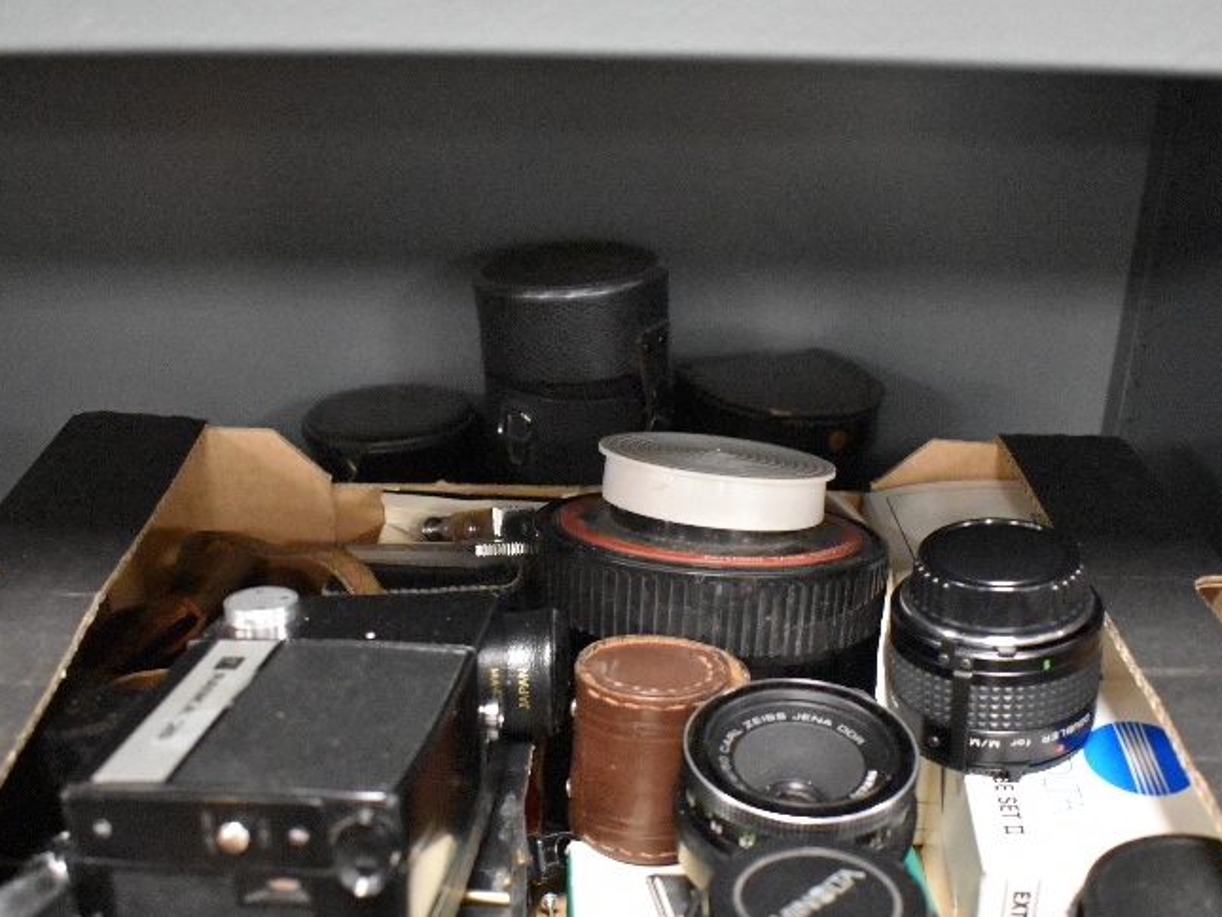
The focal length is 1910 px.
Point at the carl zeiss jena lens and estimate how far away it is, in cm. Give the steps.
Pixel: (792, 773)
Opposite edges: (681, 785), (917, 760)
Size in pixels = √((917 − 681)² + (785 − 760)²) = 237 px
True size ≈ 6.5 cm
Depth = focal length × true size ÷ size in pixels = 1910 × 6.5 ÷ 237 = 52.4 cm
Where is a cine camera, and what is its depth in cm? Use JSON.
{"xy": [302, 804], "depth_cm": 43.6}
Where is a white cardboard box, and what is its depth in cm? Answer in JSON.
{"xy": [1052, 861], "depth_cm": 51.3}
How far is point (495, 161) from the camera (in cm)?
75.0
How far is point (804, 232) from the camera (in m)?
0.770
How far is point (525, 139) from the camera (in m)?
0.746
